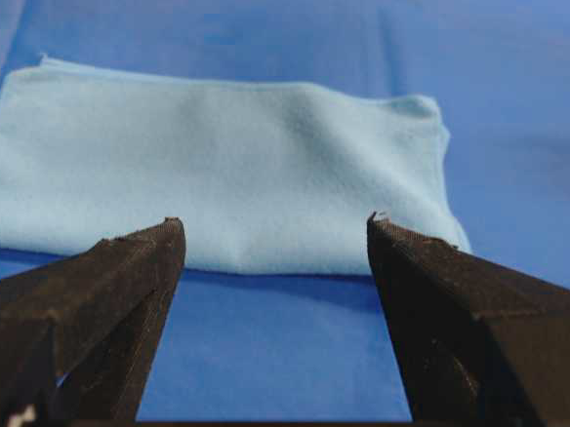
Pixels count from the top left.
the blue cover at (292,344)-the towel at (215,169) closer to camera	blue cover
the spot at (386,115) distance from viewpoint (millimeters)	421
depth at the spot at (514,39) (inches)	19
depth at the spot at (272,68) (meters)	0.45
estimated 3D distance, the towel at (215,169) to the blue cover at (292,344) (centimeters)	12
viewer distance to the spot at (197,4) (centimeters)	48
